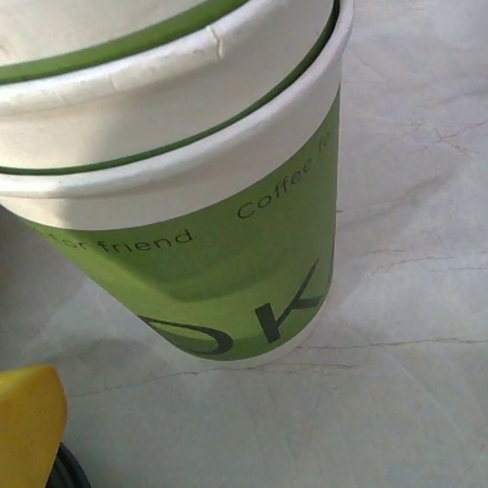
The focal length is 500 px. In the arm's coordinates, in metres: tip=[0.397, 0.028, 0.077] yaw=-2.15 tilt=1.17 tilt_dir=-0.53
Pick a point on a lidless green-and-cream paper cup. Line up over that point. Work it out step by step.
Lidless green-and-cream paper cup: at (209, 235)
Where the gripper would land: (332, 471)
Offset right in the image ~ -0.016 m
Offset up in the image ~ 0.021 m
Image right, in the arm's axes = (cos(yaw), sin(yaw)) = (cos(-2.15), sin(-2.15)) = (-0.547, -0.837)
Image up, in the arm's axes = (-sin(yaw), cos(yaw)) = (0.837, -0.547)
Move = offset right * image right + offset up * image up = -0.016 * (-0.547, -0.837) + 0.021 * (0.837, -0.547) = (0.026, 0.002) m
Goal = tip + move = (0.397, 0.028) + (0.026, 0.002) = (0.423, 0.030) m
Distance to move = sqrt(0.026**2 + 0.002**2) = 0.026 m
Lined up before moving (within 0.02 m)? 0.026 >= 0.02, so no
